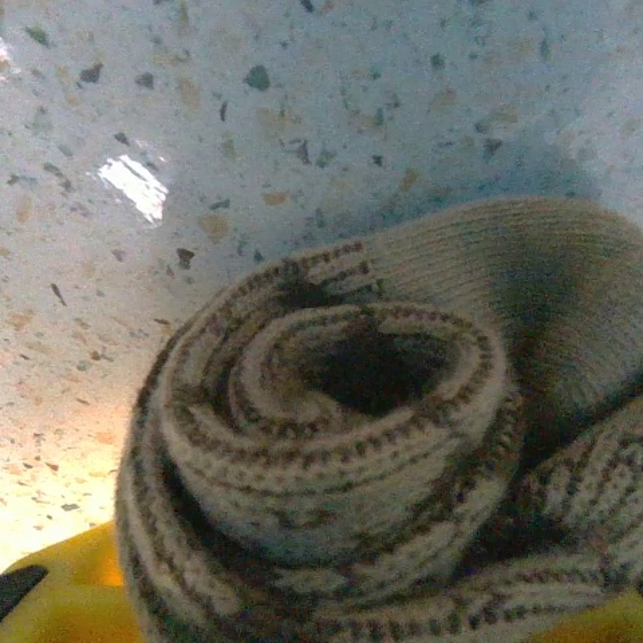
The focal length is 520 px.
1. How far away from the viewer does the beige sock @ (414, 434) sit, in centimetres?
Approximately 5.3 cm.
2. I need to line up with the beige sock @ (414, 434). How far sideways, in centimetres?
0.8 cm to the right.
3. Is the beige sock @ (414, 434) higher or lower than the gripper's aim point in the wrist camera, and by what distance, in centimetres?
3.8 cm up.
